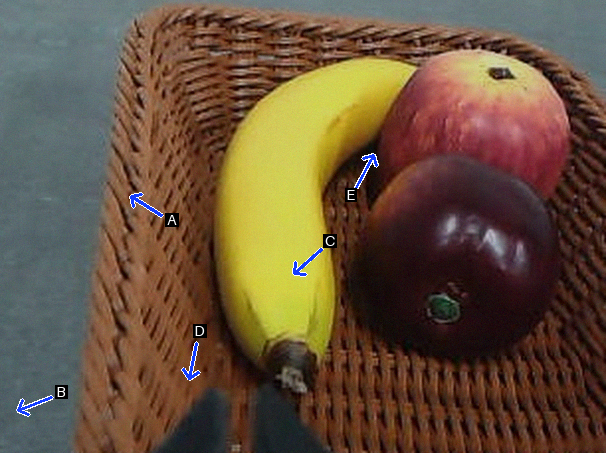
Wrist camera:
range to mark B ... 26.6 cm.
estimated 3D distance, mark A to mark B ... 7.3 cm.
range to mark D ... 25.6 cm.
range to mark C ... 26.8 cm.
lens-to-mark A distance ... 26.1 cm.
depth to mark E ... 39.2 cm.
